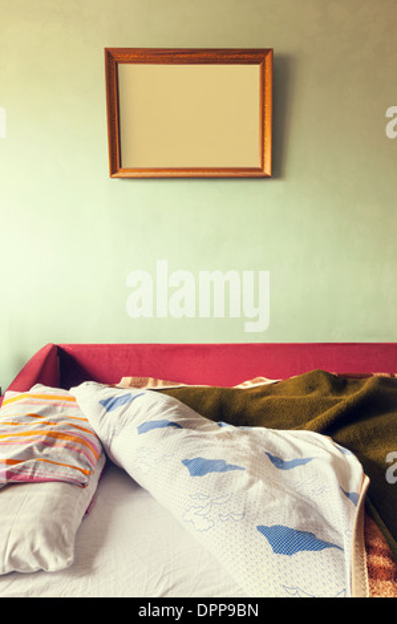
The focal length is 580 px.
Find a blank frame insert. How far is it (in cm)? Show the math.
Position in the image: (189, 116)
Edges: (120, 114), (258, 117)
Size in pixels = √((258 − 120)² + (117 − 114)²) = 138 px
Physical size ≈ 49.0 cm
Distance = focal length × physical size / size in pixels = 580 × 49.0 / 138 = 205.9 cm
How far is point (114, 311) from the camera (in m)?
2.156
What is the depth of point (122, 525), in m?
1.277
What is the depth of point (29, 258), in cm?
212.3
